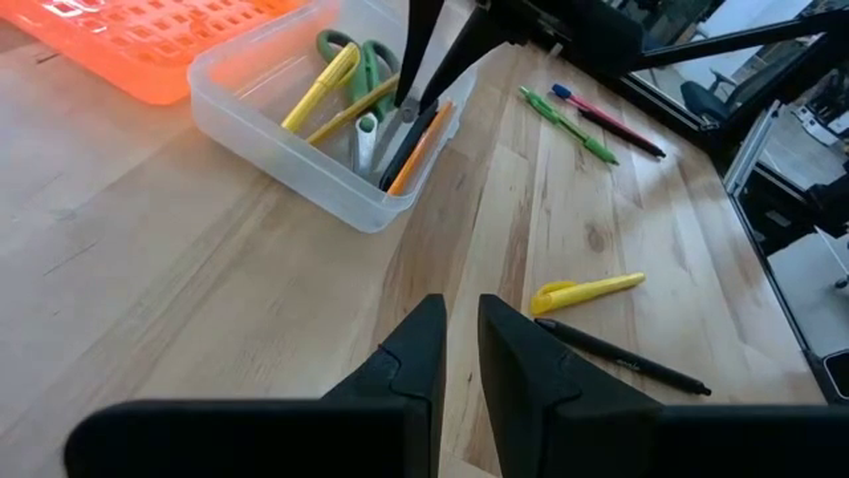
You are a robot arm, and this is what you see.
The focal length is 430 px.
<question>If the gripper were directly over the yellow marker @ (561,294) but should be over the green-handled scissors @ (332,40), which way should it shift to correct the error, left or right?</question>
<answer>left</answer>
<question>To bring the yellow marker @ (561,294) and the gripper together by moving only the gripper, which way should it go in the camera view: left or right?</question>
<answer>right</answer>
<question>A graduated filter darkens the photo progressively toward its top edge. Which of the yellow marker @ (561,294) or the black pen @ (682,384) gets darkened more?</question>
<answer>the yellow marker</answer>
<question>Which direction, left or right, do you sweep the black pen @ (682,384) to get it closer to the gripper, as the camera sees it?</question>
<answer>left</answer>
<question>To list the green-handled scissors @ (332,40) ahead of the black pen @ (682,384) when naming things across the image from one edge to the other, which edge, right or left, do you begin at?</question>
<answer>left</answer>
